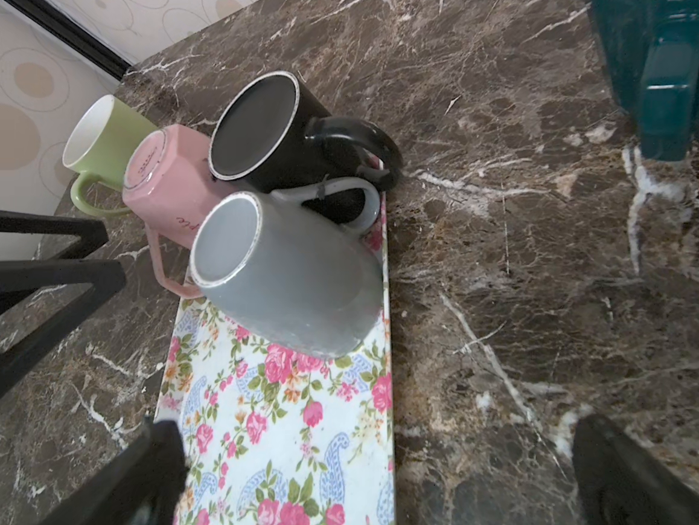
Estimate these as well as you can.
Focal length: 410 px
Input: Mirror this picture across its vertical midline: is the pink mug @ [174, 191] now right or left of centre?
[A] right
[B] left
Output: A
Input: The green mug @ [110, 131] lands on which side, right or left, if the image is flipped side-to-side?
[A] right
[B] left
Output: A
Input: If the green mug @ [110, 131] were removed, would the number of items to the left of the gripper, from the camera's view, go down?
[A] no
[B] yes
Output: B
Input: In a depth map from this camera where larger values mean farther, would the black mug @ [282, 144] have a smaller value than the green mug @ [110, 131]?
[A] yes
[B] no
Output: A
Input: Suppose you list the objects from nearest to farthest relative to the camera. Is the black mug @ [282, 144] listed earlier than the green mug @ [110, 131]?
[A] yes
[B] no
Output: A
